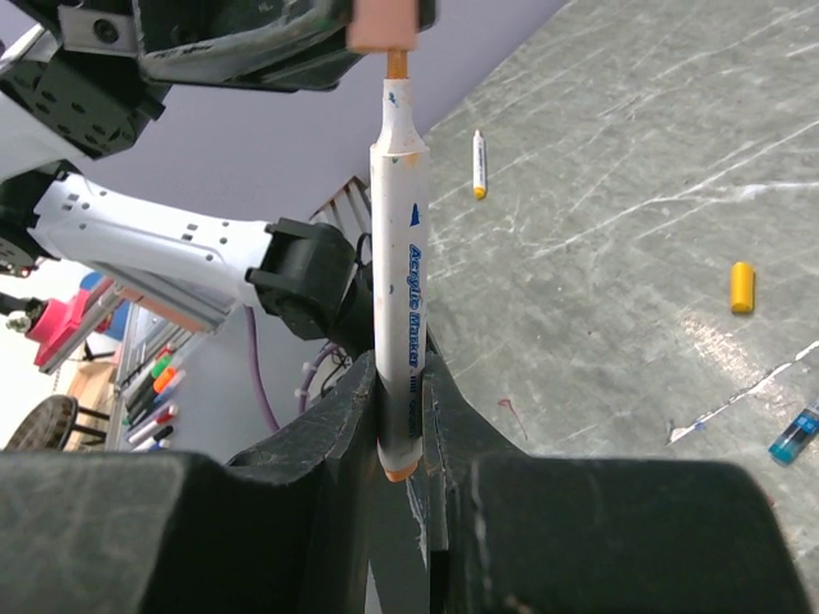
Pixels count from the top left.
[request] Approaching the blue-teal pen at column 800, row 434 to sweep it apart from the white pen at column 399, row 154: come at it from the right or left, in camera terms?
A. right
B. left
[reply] B.
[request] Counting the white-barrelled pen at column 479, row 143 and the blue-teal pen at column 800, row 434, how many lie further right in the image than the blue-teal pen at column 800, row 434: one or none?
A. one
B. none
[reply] B.
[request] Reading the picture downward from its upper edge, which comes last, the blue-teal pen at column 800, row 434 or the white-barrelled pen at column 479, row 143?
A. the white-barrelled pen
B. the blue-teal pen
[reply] B.
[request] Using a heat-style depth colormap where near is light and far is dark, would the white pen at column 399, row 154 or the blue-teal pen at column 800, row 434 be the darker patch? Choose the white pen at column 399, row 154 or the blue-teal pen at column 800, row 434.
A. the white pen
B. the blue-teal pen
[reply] B.
